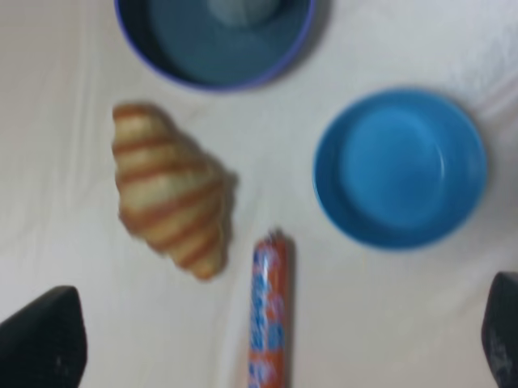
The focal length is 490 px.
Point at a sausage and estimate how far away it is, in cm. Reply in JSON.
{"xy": [269, 311], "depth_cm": 37.3}
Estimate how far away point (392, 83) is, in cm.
38.0
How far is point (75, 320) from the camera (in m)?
0.117
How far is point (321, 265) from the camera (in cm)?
39.5
